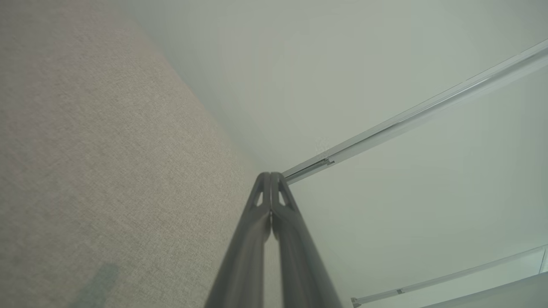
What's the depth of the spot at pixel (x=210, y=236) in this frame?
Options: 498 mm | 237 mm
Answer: 237 mm
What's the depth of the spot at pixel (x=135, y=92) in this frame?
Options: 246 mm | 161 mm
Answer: 246 mm
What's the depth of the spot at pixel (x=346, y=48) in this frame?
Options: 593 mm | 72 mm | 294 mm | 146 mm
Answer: 593 mm
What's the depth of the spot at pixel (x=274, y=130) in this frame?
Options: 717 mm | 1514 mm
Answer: 717 mm
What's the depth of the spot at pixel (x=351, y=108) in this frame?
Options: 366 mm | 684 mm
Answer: 684 mm
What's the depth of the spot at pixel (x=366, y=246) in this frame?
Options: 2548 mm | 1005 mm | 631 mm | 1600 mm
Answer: 1005 mm
